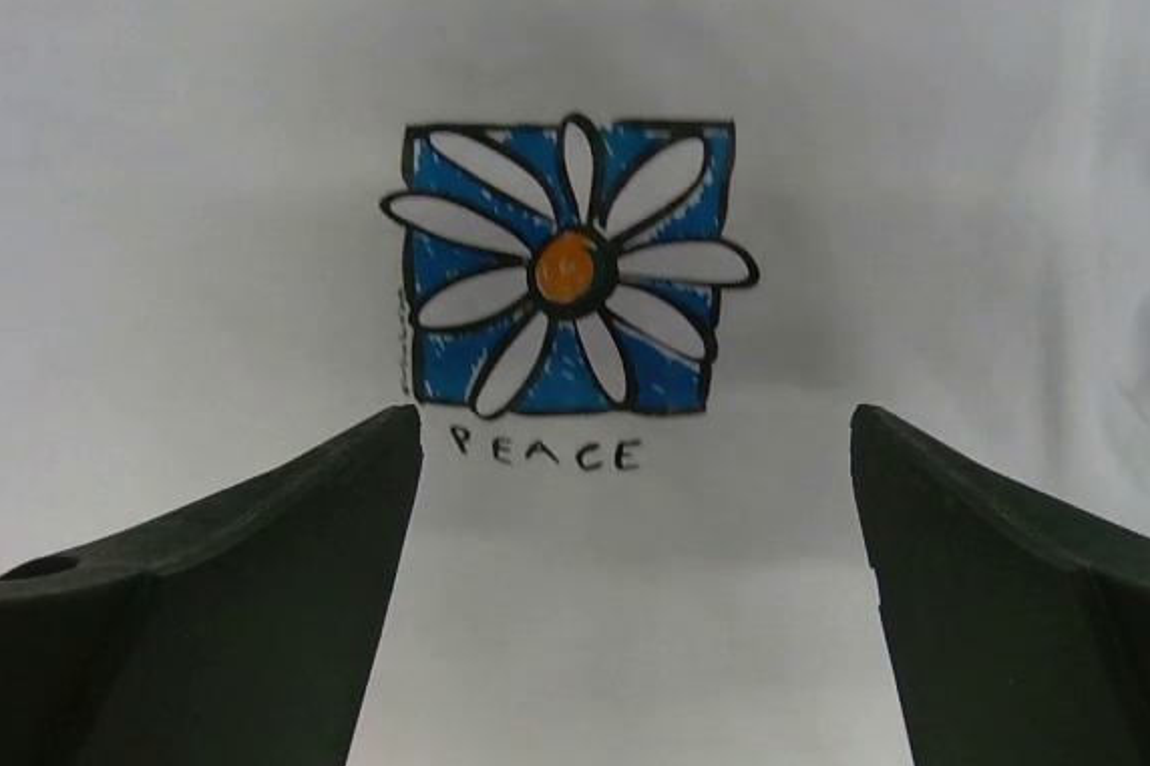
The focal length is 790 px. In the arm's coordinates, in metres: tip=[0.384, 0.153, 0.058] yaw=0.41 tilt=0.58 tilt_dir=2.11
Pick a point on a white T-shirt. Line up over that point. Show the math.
White T-shirt: pixel (986, 53)
Spot straight below the gripper: (650, 353)
Offset right in the picture ≈ 0.070 m
Offset up in the picture ≈ 0.068 m
Picture right, in the arm's axes = (cos(yaw), sin(yaw)) = (cos(0.41), sin(0.41)) = (0.917, 0.399)
Picture up, in the arm's axes = (-sin(yaw), cos(yaw)) = (-0.399, 0.917)
Move = offset right × picture right + offset up × picture up = 0.070 × (0.917, 0.399) + 0.068 × (-0.399, 0.917) = (0.037, 0.090) m
Goal = tip + move = (0.384, 0.153) + (0.037, 0.090) = (0.421, 0.243) m
Length of the move = √(0.037² + 0.090²) = 0.097 m
Lined up to begin with (within 0.02 m)? 0.097 ≥ 0.02, so no
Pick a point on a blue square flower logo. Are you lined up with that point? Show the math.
Blue square flower logo: pixel (569, 260)
Spot straight below the gripper: (650, 353)
Offset right in the picture ≈ -0.019 m
Offset up in the picture ≈ 0.022 m
Picture right, in the arm's axes = (cos(yaw), sin(yaw)) = (cos(0.41), sin(0.41)) = (0.917, 0.399)
Picture up, in the arm's axes = (-sin(yaw), cos(yaw)) = (-0.399, 0.917)
Move = offset right × picture right + offset up × picture up = -0.019 × (0.917, 0.399) + 0.022 × (-0.399, 0.917) = (-0.026, 0.013) m
Goal = tip + move = (0.384, 0.153) + (-0.026, 0.013) = (0.358, 0.166) m
Length of the move = √((-0.026)² + 0.013²) = 0.029 m
Lined up (within 0.02 m)? 0.029 ≥ 0.02, so no
